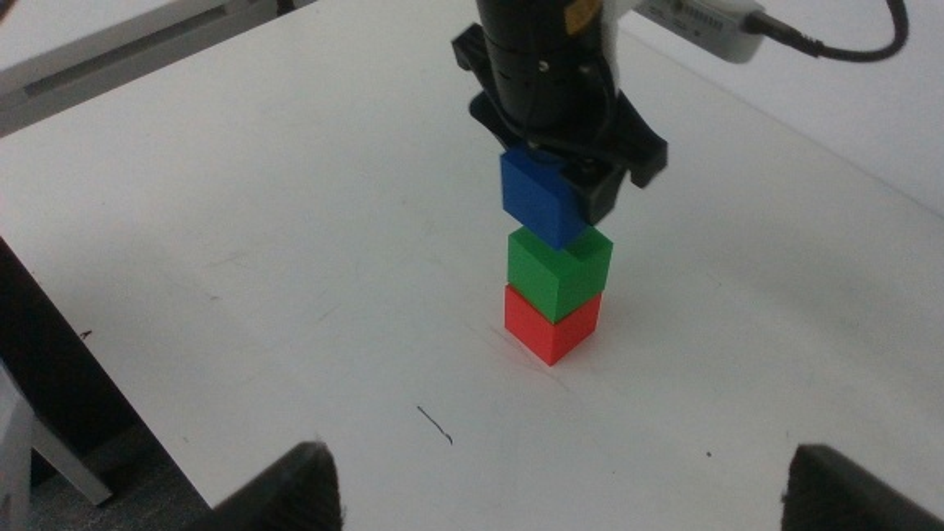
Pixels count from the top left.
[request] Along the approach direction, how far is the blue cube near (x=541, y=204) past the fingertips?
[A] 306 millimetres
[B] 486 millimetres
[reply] [A]
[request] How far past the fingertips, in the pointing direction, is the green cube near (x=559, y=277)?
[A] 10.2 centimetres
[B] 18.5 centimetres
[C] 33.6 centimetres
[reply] [C]
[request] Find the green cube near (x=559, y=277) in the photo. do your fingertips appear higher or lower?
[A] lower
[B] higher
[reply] [A]
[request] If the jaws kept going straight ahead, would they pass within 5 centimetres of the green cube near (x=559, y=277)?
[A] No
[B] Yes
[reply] [A]
